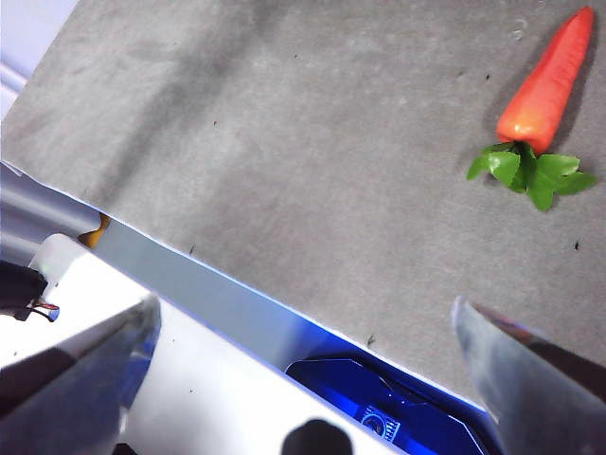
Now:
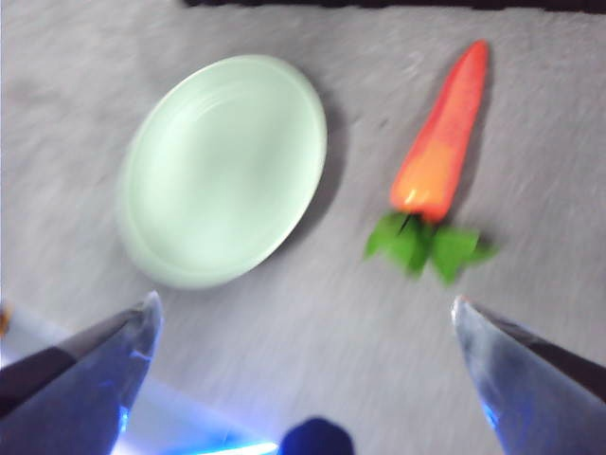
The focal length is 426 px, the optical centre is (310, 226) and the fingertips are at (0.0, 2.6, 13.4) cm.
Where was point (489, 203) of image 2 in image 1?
[588, 143]
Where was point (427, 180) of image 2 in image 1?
[533, 115]
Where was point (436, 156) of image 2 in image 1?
[543, 96]
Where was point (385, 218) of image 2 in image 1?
[489, 148]
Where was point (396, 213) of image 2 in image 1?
[500, 143]
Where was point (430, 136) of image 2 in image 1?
[537, 80]
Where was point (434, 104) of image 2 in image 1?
[540, 58]
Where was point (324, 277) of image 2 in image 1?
[424, 200]
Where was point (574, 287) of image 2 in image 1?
out of view
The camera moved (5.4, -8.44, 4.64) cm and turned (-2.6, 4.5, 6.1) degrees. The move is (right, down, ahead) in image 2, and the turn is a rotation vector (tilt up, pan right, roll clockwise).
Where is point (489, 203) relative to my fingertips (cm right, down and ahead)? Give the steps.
Match in image 1: (588, 143)
Lens distortion: small
Corrected for the turn = (588, 143) rotated by (2.6, -4.5, -6.1) degrees = (535, 101)
Parallax in y = 101 − 203 = -102 px
Pixels from centre = 101 − 226 = -125 px
Depth = (focal length × move down − pixels from centre × move ahead) ÷ parallax = (426 × (-8.44) − (-125) × 4.64) ÷ (-102) = (-3595.44 − (-580)) ÷ (-102) = -3015.44 ÷ (-102) = 29.6 cm
Right of the camera = (x − centre x) × depth ÷ focal length = (489 − 310) × 29.6 ÷ 426 = 12.4 cm
Down from the camera = (y − centre y) × depth ÷ focal length = (203 − 226) × 29.6 ÷ 426 = -1.6 cm
From the fingertips = (right, down, depth) − fingertips = (12.4, -1.6, 29.6) − (0.0, 2.6, 13.4) = (12.4, -4.2, 16.2) cm
Would closing now pinch that exact spot? no
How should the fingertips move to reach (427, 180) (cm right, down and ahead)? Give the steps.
Match in image 1: (533, 115)
Lens distortion: small
Corrected for the turn = (533, 115) rotated by (2.6, -4.5, -6.1) degrees = (481, 78)
Parallax in y = 78 − 180 = -102 px
Pixels from centre = 78 − 226 = -148 px
Depth = (focal length × move down − pixels from centre × move ahead) ÷ parallax = (426 × (-8.44) − (-148) × 4.64) ÷ (-102) = (-3595.44 − (-686.72)) ÷ (-102) = -2908.72 ÷ (-102) = 28.5 cm
Right of the camera = (x − centre x) × depth ÷ focal length = (427 − 310) × 28.5 ÷ 426 = 7.8 cm
Down from the camera = (y − centre y) × depth ÷ focal length = (180 − 226) × 28.5 ÷ 426 = -3.1 cm
From the fingertips = (right, down, depth) − fingertips = (7.8, -3.1, 28.5) − (0.0, 2.6, 13.4) = (7.8, -5.7, 15.1) cm
Would closing now pinch that exact spot? no
